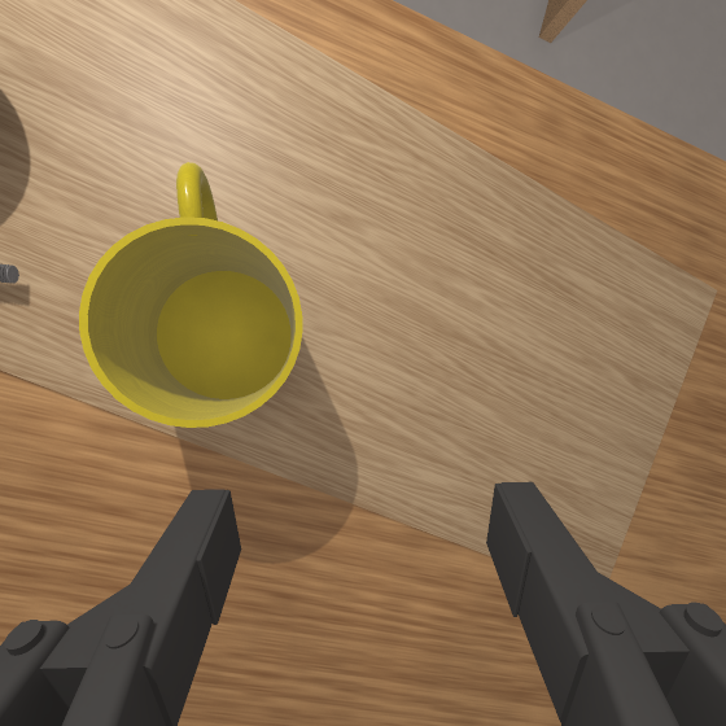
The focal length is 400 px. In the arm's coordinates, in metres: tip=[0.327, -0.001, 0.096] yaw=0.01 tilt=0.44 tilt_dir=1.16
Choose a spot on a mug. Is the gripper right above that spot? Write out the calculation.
Mug: at (191, 316)
Where the gripper would land: (313, 419)
Gap right in the image: about -0.071 m
Gap up in the image: about 0.066 m
Image right, in the arm's axes = (cos(yaw), sin(yaw)) = (cos(0.01), sin(0.01)) = (1.000, 0.010)
Image up, in the arm's axes = (-sin(yaw), cos(yaw)) = (-0.010, 1.000)
Move = gap right * image right + gap up * image up = -0.071 * (1.000, 0.010) + 0.066 * (-0.010, 1.000) = (-0.072, 0.065) m
Goal = tip + move = (0.327, -0.001) + (-0.072, 0.065) = (0.255, 0.064) m
Distance to move = sqrt((-0.072)^2 + 0.065^2) = 0.097 m
Lined up (within 0.02 m)? 0.097 >= 0.02, so no
